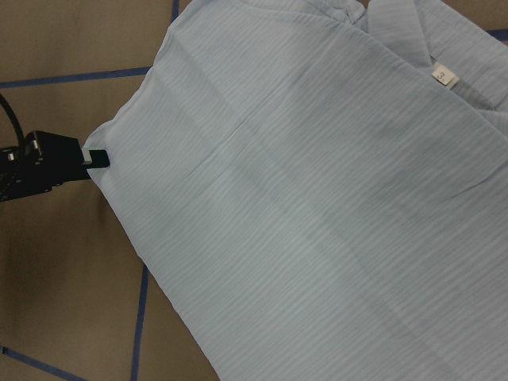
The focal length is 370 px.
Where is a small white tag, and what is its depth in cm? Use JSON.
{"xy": [443, 75], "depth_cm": 31.3}
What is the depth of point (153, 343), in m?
0.41
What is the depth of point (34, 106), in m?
0.54
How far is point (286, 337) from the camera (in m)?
0.35
